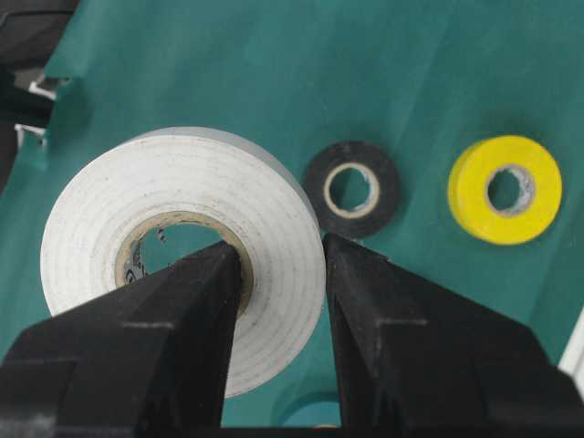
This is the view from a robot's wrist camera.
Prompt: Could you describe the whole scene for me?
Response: Several rolls of tape are on a green surface, seen from above. A big white roll is at the left by the dark gripper fingers, with a smaller black roll and a yellow roll to its right. Part of a blue round item peeks in at the bottom, and there is a white strip at the right edge.

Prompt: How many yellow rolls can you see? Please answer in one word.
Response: One

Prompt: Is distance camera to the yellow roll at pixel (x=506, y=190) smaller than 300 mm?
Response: No.

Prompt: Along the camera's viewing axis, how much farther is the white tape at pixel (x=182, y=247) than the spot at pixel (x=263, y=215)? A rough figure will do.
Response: 267 mm.

